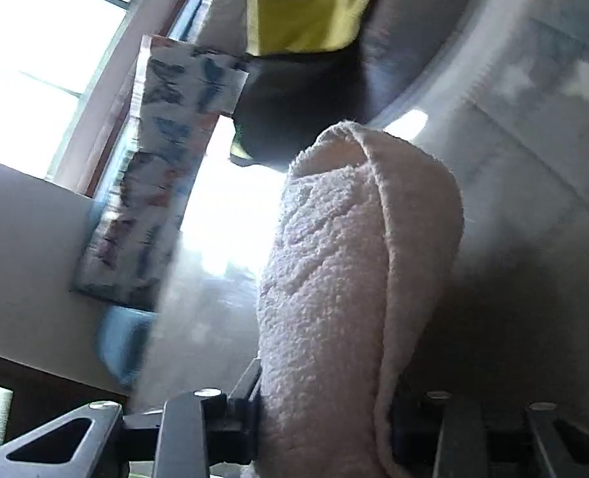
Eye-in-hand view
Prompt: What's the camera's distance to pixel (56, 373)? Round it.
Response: About 1.75 meters from the camera.

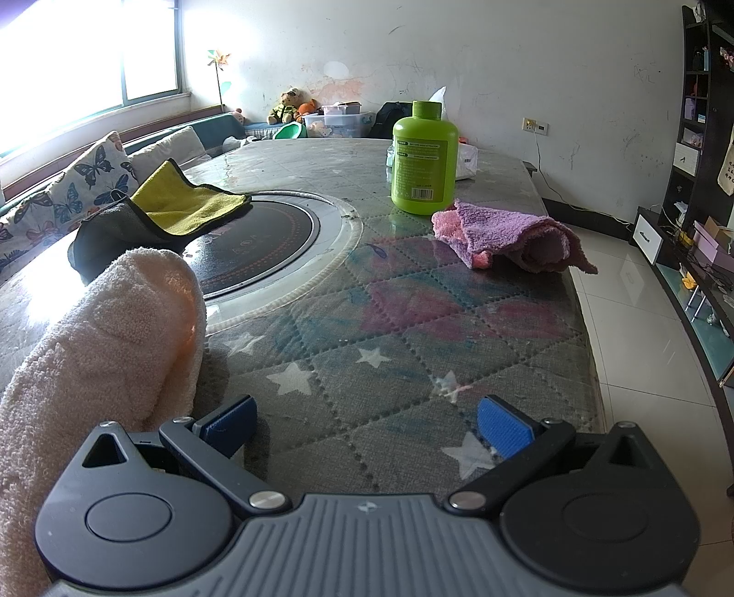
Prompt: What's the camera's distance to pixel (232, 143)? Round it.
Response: About 2.11 meters from the camera.

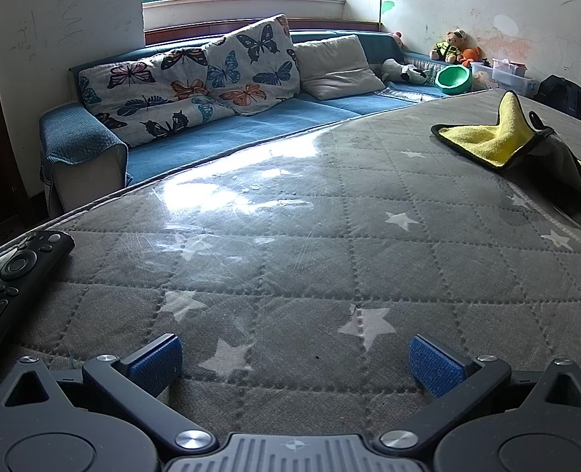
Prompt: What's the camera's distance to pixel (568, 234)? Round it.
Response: About 0.25 meters from the camera.

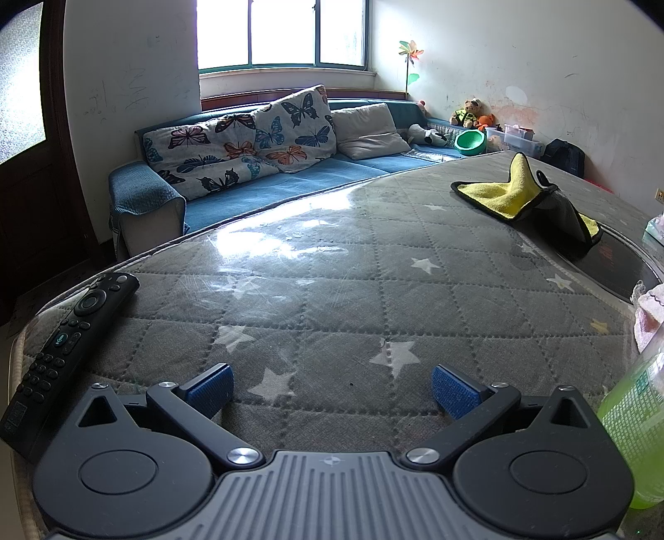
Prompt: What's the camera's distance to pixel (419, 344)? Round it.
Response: About 0.18 meters from the camera.

